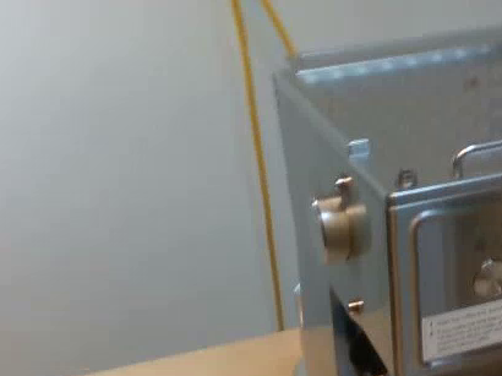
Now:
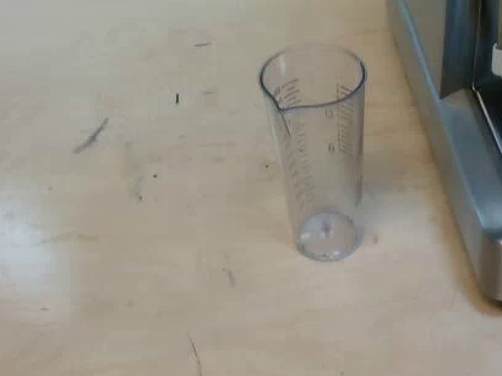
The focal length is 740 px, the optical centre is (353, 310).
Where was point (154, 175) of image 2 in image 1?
out of view
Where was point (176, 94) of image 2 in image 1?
out of view
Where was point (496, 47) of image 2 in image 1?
out of view
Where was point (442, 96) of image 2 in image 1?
out of view
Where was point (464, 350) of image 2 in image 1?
out of view
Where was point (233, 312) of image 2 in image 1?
out of view
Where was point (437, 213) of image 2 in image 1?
out of view
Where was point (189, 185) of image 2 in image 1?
out of view
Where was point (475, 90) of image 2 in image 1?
out of view
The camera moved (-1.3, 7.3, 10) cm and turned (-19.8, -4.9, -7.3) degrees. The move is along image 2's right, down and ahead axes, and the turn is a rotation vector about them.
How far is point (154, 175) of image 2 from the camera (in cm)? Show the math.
In image 1: out of view, so can't triangulate
Estimated depth ≈ 49.0 cm
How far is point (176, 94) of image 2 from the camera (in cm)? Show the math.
In image 1: out of view, so can't triangulate
Estimated depth ≈ 54.5 cm
